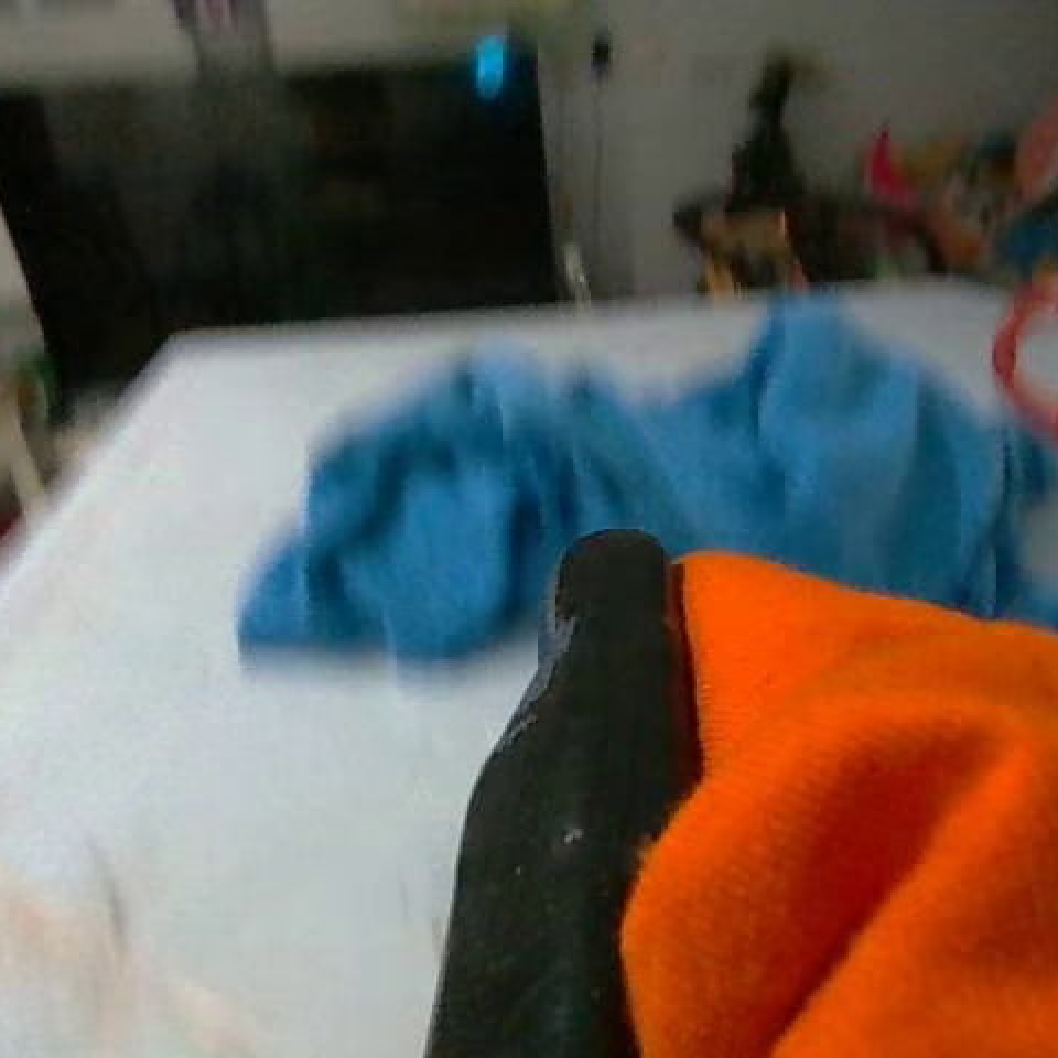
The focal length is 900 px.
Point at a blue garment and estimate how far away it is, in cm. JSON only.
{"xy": [825, 461], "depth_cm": 30.6}
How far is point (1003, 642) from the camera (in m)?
0.066
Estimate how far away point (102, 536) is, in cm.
44.7
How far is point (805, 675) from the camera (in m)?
0.066
